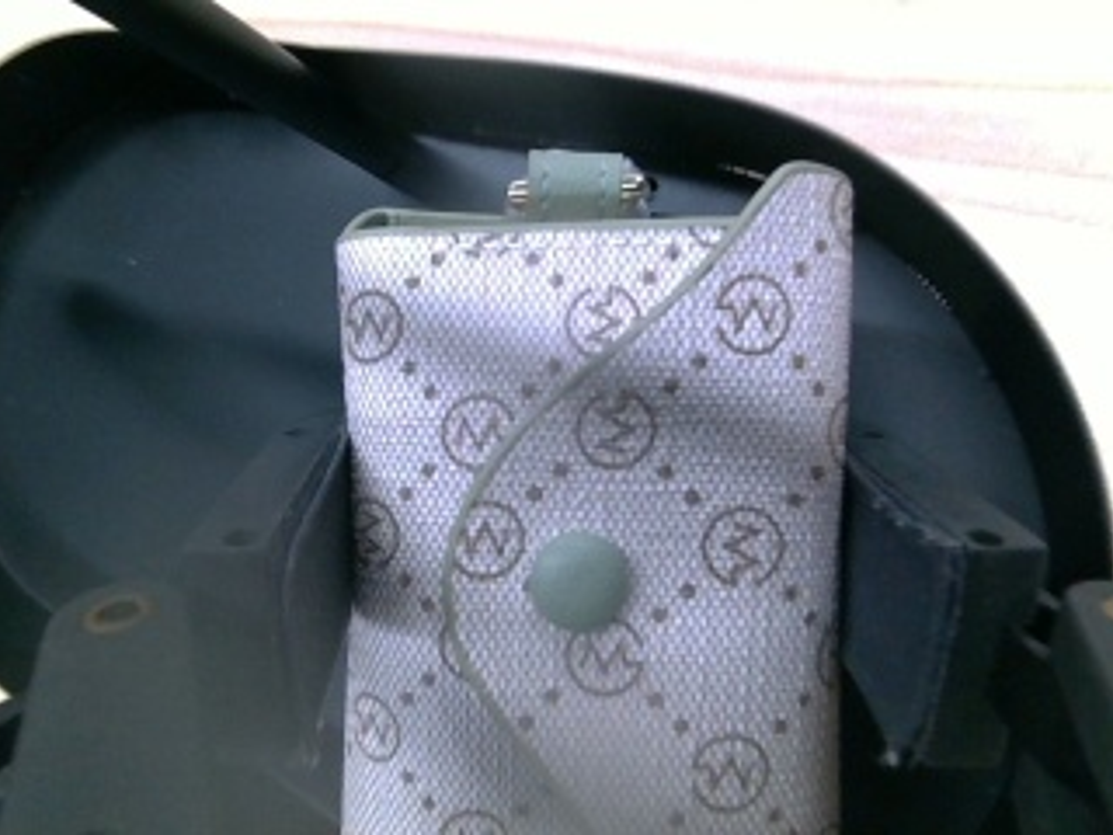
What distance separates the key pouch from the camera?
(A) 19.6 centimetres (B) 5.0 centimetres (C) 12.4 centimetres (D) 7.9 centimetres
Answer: D
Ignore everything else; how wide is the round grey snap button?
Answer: 1.0 centimetres.
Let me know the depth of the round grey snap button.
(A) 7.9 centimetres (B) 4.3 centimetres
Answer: A
